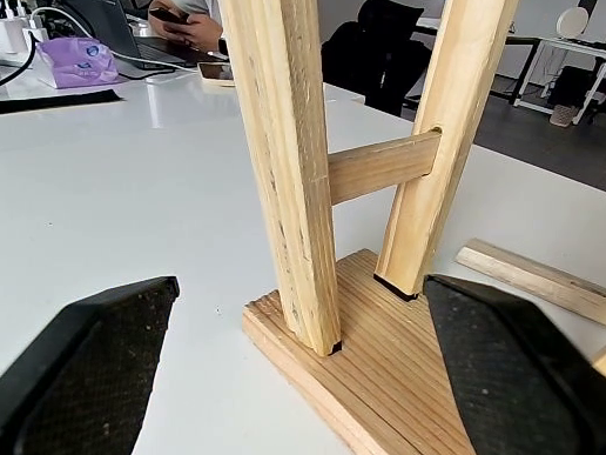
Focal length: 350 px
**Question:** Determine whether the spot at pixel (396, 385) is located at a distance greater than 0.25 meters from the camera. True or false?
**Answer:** False.

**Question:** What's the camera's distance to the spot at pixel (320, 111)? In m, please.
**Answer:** It's about 0.147 meters away.

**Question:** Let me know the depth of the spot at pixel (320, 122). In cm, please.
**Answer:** Close to 14.9 centimeters.

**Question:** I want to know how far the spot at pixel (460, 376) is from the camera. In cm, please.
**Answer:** The depth is 7.7 centimeters.

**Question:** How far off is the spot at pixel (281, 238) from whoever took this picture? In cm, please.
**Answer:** It's 17.6 centimeters away.

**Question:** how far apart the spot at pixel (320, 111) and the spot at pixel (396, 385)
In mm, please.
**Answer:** Approximately 152 millimeters.

